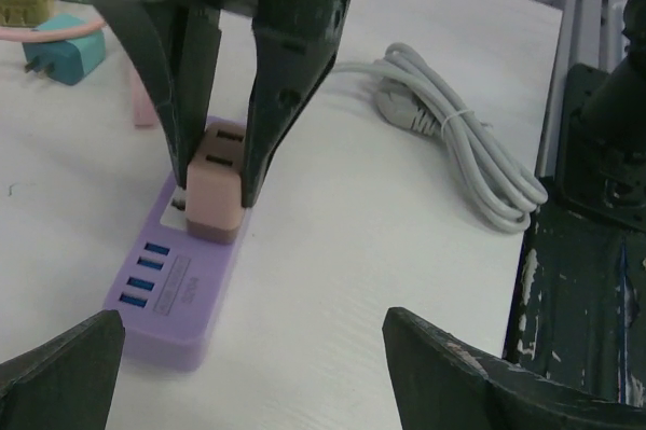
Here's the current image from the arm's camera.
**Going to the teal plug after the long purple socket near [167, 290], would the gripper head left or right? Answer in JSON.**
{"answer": "left"}

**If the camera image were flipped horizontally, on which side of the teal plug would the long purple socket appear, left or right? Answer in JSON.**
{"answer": "left"}

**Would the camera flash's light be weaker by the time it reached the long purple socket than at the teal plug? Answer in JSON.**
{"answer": "no"}

